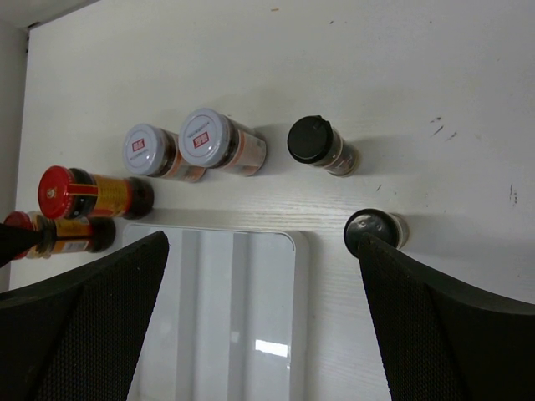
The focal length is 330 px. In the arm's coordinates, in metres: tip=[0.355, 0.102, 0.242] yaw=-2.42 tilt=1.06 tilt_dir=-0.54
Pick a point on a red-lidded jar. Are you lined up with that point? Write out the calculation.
Red-lidded jar: pixel (92, 234)
Spot straight below the gripper: (343, 238)
Error right in the image ≈ -0.412 m
Error up in the image ≈ 0.001 m
Image right, in the arm's axes = (cos(yaw), sin(yaw)) = (cos(-2.42), sin(-2.42)) = (-0.751, -0.661)
Image up, in the arm's axes = (-sin(yaw), cos(yaw)) = (0.661, -0.751)
Move = error right × image right + error up × image up = -0.412 × (-0.751, -0.661) + 0.001 × (0.661, -0.751) = (0.310, 0.272) m
New position = tip + move = (0.355, 0.102) + (0.310, 0.272) = (0.665, 0.374) m
Distance to move = √(0.310² + 0.272²) = 0.412 m
Lined up (within 0.02 m)? 0.412 ≥ 0.02, so no
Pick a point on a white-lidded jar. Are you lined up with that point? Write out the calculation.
White-lidded jar: pixel (151, 154)
Spot straight below the gripper: (343, 238)
Error right in the image ≈ -0.222 m
Error up in the image ≈ 0.093 m
Image right, in the arm's axes = (cos(yaw), sin(yaw)) = (cos(-2.42), sin(-2.42)) = (-0.751, -0.661)
Image up, in the arm's axes = (-sin(yaw), cos(yaw)) = (0.661, -0.751)
Move = error right × image right + error up × image up = -0.222 × (-0.751, -0.661) + 0.093 × (0.661, -0.751) = (0.228, 0.077) m
New position = tip + move = (0.355, 0.102) + (0.228, 0.077) = (0.583, 0.179) m
Distance to move = √(0.228² + 0.077²) = 0.241 m
Lined up (within 0.02 m)? 0.241 ≥ 0.02, so no
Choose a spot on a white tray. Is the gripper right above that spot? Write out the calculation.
White tray: pixel (226, 338)
Spot straight below the gripper: (343, 238)
Error right in the image ≈ -0.184 m
Error up in the image ≈ -0.129 m
Image right, in the arm's axes = (cos(yaw), sin(yaw)) = (cos(-2.42), sin(-2.42)) = (-0.751, -0.661)
Image up, in the arm's axes = (-sin(yaw), cos(yaw)) = (0.661, -0.751)
Move = error right × image right + error up × image up = -0.184 × (-0.751, -0.661) + (-0.129) × (0.661, -0.751) = (0.053, 0.219) m
New position = tip + move = (0.355, 0.102) + (0.053, 0.219) = (0.408, 0.321) m
Distance to move = √(0.053² + 0.219²) = 0.225 m
Lined up (within 0.02 m)? 0.225 ≥ 0.02, so no
